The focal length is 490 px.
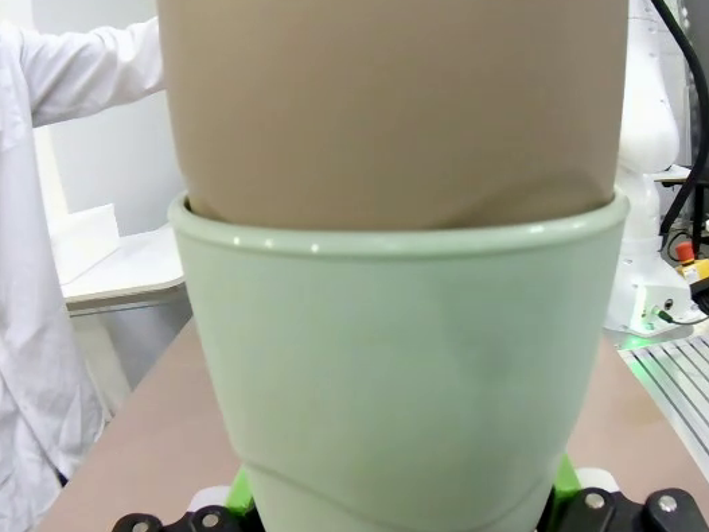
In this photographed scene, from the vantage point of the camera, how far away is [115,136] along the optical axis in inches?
81.25

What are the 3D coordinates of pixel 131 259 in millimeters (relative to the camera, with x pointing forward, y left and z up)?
(1293, 636, 24)

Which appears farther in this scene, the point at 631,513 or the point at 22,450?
the point at 22,450

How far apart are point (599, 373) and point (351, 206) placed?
1.649ft

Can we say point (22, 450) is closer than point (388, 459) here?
No

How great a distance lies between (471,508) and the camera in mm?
72

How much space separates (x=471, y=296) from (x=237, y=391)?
39 millimetres

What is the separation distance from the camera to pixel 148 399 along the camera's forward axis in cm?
55.8

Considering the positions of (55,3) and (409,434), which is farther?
(55,3)

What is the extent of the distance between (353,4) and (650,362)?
82.4 centimetres

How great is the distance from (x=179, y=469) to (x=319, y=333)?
1.450ft

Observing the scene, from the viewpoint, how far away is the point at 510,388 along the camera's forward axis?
63 millimetres

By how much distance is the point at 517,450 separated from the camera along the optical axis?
0.228 ft

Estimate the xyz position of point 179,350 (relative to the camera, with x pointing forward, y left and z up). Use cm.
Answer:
(67.8, 25.7, -12.3)

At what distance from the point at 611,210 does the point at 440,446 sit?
41 millimetres

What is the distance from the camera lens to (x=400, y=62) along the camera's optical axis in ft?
0.164

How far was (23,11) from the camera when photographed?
4.892ft

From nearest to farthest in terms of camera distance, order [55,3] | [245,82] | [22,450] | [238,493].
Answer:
[245,82]
[238,493]
[22,450]
[55,3]

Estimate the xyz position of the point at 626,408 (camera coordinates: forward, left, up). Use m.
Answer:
(0.403, -0.261, -0.134)

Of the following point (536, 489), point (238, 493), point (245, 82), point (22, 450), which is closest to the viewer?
point (245, 82)

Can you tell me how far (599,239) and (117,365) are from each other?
2.187 m

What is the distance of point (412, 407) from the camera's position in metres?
0.063

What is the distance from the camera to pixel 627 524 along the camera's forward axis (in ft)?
0.265
